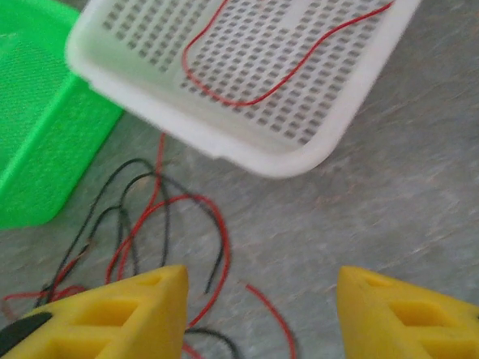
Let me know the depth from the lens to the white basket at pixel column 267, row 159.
18.5 cm or so.
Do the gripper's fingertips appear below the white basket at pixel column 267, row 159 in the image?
Yes.
